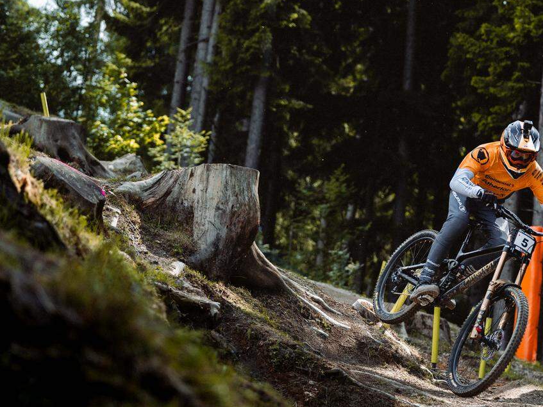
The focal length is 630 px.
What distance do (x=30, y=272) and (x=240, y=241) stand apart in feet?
15.8

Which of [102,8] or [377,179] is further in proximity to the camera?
[102,8]

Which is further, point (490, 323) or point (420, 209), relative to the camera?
point (420, 209)

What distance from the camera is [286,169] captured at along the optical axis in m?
22.6

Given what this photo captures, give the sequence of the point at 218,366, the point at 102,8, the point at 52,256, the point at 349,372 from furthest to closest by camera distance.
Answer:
the point at 102,8 > the point at 349,372 > the point at 218,366 > the point at 52,256

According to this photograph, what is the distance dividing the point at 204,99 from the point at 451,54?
745 centimetres

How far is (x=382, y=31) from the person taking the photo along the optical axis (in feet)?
71.5

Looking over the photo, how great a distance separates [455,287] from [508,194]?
131 centimetres

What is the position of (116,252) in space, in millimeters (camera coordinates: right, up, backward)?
(-1099, -352, -4577)

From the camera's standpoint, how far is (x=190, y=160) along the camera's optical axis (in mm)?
14829

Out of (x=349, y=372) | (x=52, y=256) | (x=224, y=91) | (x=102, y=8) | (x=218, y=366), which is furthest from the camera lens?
(x=102, y=8)

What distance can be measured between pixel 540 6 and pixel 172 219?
13833 millimetres

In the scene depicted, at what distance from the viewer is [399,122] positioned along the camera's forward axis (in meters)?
19.5

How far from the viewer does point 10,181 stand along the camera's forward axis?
3818 millimetres

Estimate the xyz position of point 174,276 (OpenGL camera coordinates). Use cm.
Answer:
(-94, -70, -615)

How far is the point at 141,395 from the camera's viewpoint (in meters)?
2.31

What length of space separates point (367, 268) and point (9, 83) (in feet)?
47.9

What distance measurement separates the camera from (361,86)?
21.4m

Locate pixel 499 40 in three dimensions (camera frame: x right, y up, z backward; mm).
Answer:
(6225, 4474, -17090)

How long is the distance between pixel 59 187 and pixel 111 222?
151 centimetres

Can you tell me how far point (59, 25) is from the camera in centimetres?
2050

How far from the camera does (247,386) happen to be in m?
3.75

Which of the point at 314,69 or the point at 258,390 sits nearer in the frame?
the point at 258,390
